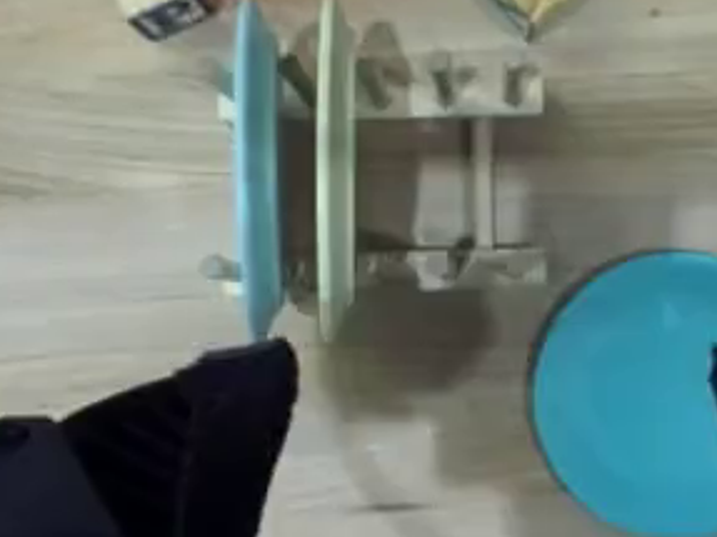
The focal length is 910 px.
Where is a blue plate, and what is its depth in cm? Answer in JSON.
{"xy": [628, 425], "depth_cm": 36.8}
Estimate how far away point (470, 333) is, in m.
0.372
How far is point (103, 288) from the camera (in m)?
0.371
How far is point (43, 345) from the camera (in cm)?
37.1
